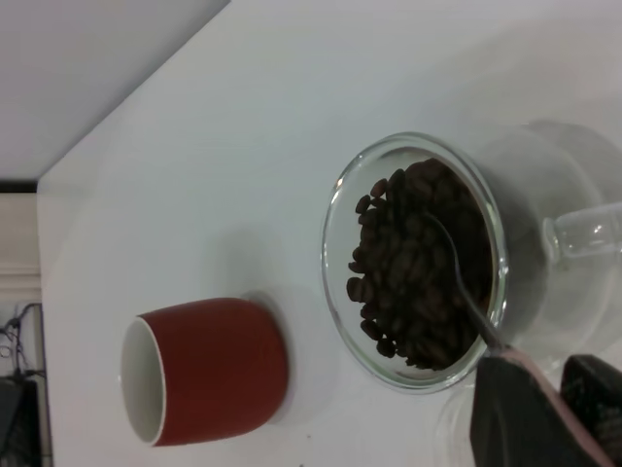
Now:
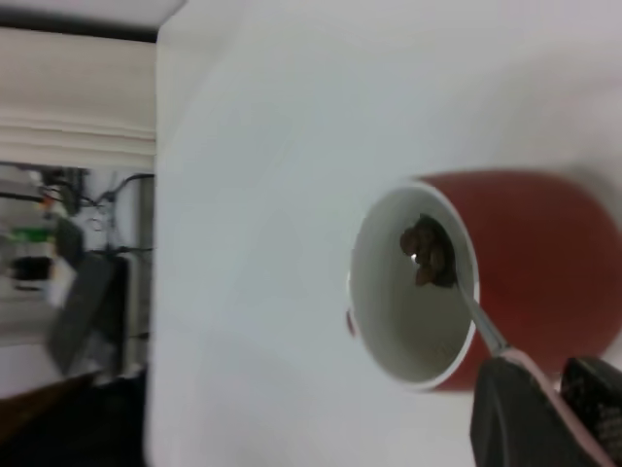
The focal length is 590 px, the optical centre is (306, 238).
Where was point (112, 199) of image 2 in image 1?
[17, 326]
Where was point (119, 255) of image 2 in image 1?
[28, 378]
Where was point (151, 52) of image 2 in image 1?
[31, 201]
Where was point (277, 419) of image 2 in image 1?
out of view
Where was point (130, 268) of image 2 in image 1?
[38, 390]
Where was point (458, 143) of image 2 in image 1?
[215, 272]
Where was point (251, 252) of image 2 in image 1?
[114, 362]
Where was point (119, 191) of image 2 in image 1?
[22, 317]
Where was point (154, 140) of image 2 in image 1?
[40, 276]
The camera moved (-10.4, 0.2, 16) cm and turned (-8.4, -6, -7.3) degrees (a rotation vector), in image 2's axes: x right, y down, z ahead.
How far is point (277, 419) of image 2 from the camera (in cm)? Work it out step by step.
Same point in image 1: out of view, so can't triangulate
Depth: about 50.3 cm
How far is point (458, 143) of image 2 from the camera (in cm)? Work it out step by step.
Same point in image 1: (215, 272)
Lens distortion: small
Without the rotation = (215, 272) rotated by (8.4, 6, 7.3) degrees = (279, 178)
Disparity in x = 279 - 458 = -179 px
Pixels from centre = 279 - 306 = -27 px
Depth = (focal length * move right - pixels from centre * move ahead) / disparity = (590 * (-10.4) - (-27) * 16) / (-179) = (-6136 - (-432)) / (-179) = -5704 / (-179) = 31.9 cm
